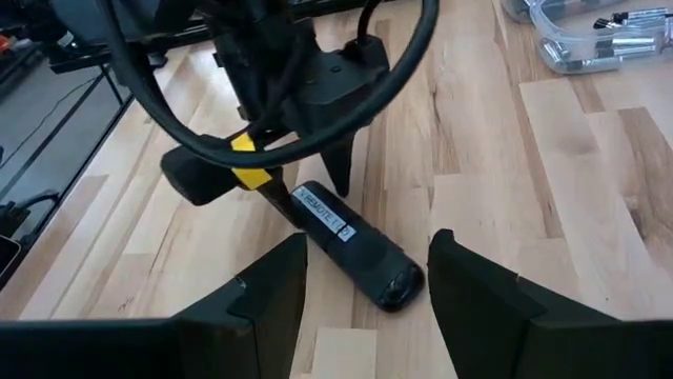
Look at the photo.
What lateral offset separates the white label from the gripper's fingertips? Give it in cm. Answer in a sentence.
The left-right offset of the white label with respect to the end effector is 2.8 cm to the left.
Tell me how much farther the gripper must advance to line up with the white label. Give it in cm. Answer in a sentence.
For the fingertips to be even with the white label, the arm must advance 17.6 cm.
